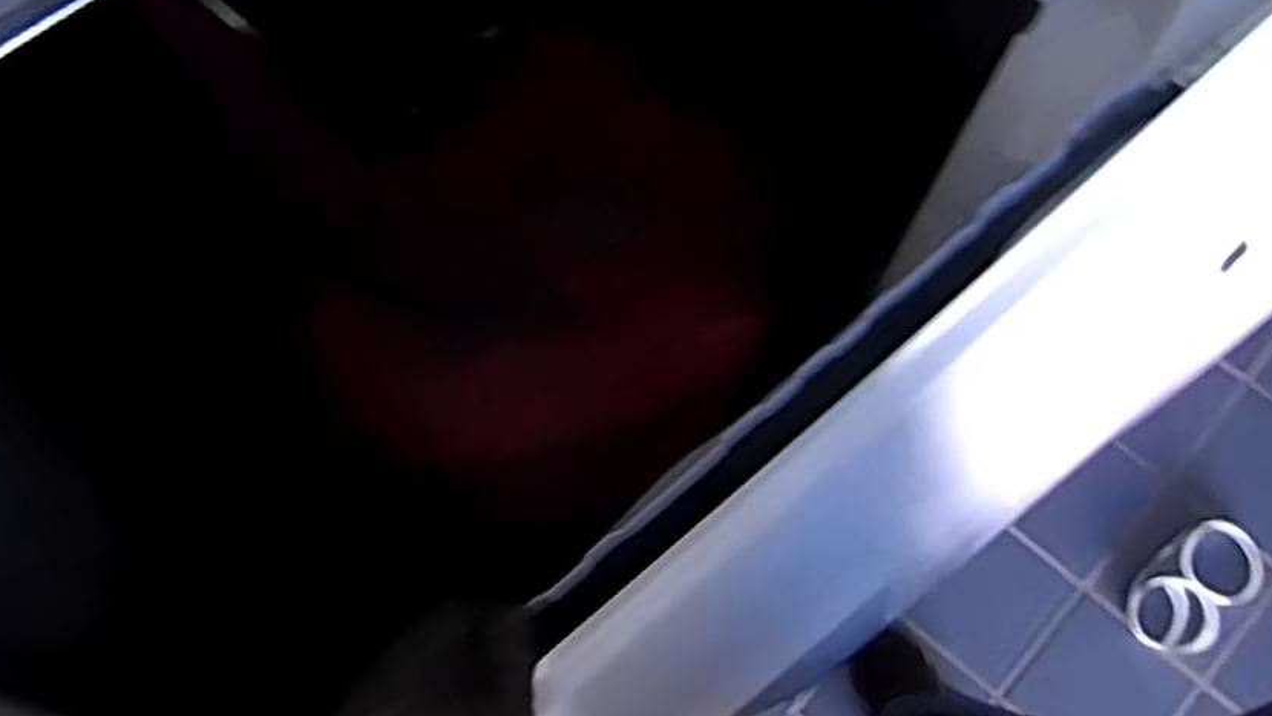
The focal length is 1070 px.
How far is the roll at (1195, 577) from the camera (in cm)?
157.7
